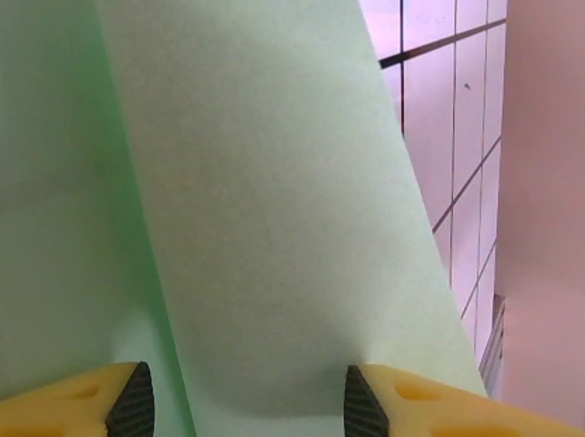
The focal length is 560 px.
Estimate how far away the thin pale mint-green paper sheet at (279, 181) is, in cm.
8.9
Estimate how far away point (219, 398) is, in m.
0.098
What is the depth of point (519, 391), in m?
0.647
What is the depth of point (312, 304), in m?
0.089
